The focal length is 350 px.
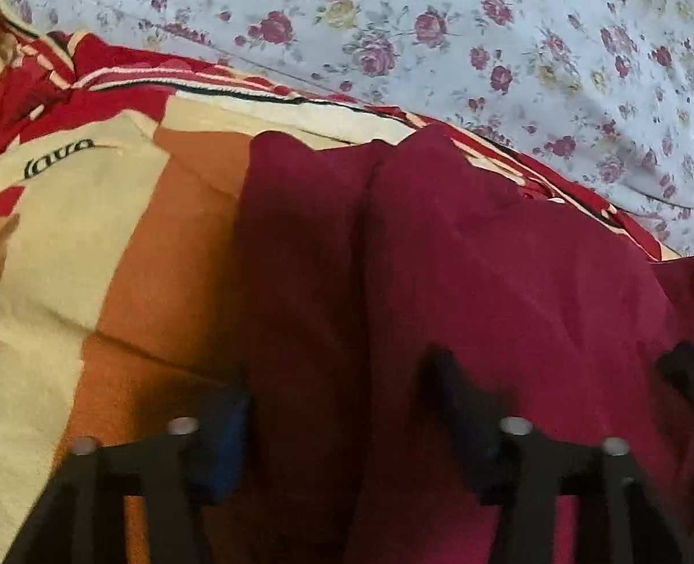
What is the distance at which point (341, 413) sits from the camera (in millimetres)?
114

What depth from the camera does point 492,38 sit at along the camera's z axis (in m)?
0.20

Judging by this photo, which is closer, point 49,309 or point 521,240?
point 49,309

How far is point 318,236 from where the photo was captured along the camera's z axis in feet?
0.46

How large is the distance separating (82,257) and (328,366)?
0.366 ft

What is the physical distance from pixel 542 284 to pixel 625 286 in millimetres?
65

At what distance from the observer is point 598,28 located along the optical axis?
0.20 metres

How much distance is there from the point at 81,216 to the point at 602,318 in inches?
10.13

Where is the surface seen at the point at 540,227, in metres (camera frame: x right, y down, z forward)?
(0.107, -0.029, 0.173)

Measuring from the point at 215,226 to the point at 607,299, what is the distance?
0.20m

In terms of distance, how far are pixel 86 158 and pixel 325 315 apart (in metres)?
0.15

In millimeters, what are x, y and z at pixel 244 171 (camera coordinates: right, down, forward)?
(-54, -58, 174)

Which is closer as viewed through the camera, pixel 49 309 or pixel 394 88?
pixel 49 309

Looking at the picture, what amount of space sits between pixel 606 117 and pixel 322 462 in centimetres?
34.0

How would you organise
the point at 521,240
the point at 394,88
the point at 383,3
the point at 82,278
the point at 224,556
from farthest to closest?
the point at 394,88 > the point at 383,3 > the point at 521,240 > the point at 82,278 > the point at 224,556

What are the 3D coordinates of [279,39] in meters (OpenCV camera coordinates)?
(-0.049, -0.172, 0.206)

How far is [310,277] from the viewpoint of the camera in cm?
13.3

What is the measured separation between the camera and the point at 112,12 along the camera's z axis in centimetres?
16.9

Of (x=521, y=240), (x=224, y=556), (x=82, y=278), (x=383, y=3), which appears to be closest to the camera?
(x=224, y=556)

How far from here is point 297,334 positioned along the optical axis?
0.404ft

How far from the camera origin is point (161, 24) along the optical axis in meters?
0.19

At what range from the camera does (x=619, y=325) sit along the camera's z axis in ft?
0.47
